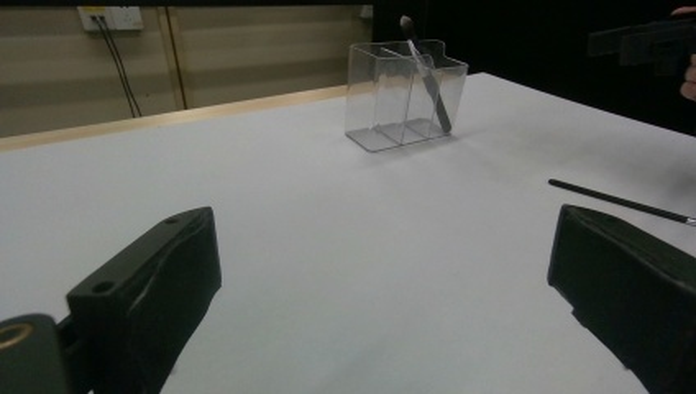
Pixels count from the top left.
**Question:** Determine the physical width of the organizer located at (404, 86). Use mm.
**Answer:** 132 mm

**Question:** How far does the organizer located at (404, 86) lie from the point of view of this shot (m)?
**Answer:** 0.362 m

